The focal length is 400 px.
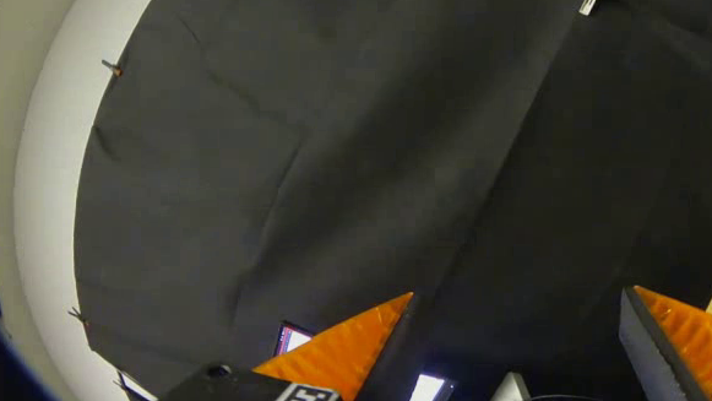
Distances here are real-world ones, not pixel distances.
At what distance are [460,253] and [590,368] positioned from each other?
42.1cm

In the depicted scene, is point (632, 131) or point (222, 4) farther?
point (222, 4)

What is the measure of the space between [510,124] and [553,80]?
150 mm

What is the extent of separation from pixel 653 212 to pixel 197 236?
3.264 ft

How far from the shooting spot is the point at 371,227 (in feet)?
2.572

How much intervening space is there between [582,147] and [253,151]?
0.687m

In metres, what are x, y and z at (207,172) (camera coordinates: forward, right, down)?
(0.870, -0.342, -0.054)

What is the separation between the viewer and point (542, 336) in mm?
730

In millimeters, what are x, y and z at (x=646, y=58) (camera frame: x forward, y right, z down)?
(654, 616, -353)

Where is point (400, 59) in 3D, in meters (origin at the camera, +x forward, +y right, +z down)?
(0.769, 0.077, -0.323)

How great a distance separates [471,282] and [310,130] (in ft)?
1.526

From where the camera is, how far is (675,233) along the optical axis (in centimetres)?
64.9

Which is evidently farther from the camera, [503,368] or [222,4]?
[222,4]

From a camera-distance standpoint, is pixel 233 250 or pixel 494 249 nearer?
pixel 494 249

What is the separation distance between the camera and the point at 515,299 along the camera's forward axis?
740mm

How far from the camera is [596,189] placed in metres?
0.696

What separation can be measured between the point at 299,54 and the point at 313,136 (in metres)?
0.211

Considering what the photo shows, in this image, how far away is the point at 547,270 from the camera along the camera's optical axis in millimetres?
724

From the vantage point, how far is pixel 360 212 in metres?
0.789

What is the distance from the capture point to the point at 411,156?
2.513 ft

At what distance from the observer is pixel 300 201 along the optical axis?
81.4 cm
